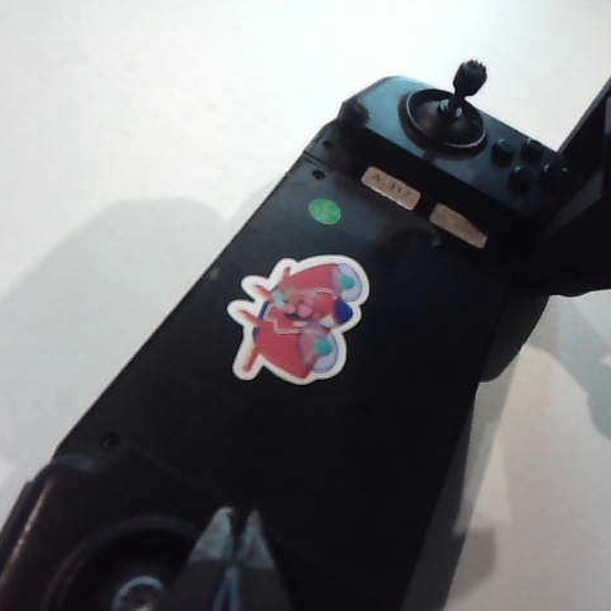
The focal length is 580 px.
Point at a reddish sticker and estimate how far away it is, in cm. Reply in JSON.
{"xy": [299, 315], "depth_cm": 14.9}
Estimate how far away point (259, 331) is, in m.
0.143
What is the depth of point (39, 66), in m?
0.209
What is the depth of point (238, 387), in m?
0.133
